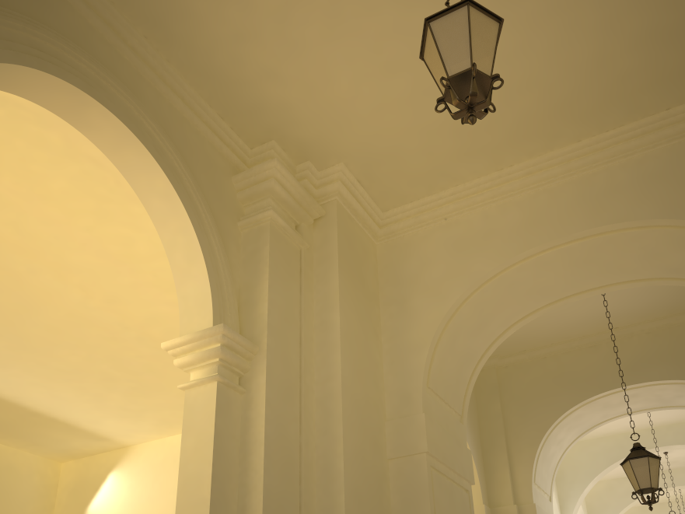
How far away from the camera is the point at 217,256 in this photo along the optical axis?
6.44 metres

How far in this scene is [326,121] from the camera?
7219 millimetres

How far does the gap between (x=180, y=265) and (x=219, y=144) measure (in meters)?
1.49

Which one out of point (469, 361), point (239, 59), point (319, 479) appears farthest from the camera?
point (469, 361)

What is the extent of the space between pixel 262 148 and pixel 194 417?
3059mm

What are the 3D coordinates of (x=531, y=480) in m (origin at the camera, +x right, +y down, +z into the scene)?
(3.03, 3.54, 10.44)

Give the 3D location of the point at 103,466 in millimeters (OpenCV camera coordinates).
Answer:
(-5546, 4825, 15328)

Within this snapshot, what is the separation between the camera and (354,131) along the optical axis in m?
7.34

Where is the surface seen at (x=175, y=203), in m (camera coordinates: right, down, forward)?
(-1.47, -0.46, 6.18)

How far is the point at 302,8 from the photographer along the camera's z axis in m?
6.19

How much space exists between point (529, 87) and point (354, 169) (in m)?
2.00

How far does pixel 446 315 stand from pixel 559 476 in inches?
385

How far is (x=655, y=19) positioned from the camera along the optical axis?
6336 mm

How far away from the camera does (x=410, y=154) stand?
25.0 feet

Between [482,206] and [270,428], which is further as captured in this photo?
[482,206]

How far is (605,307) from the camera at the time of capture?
34.1ft

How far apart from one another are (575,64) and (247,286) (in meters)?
3.72

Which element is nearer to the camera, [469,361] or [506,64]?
[506,64]

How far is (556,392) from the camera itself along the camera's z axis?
11007 mm

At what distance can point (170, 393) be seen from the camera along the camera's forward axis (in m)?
12.9

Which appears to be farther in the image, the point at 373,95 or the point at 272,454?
the point at 373,95

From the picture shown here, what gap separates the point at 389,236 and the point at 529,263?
1.72 meters

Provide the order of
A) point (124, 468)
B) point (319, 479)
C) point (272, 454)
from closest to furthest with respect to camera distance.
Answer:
1. point (272, 454)
2. point (319, 479)
3. point (124, 468)
